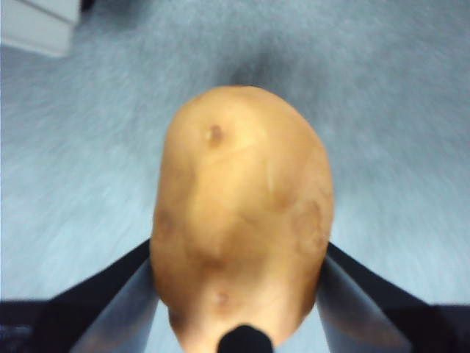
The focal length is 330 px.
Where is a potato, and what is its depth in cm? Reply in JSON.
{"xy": [242, 220], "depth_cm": 7.9}
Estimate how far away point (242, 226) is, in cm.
7.8
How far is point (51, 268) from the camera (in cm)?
17.6
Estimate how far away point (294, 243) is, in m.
0.085
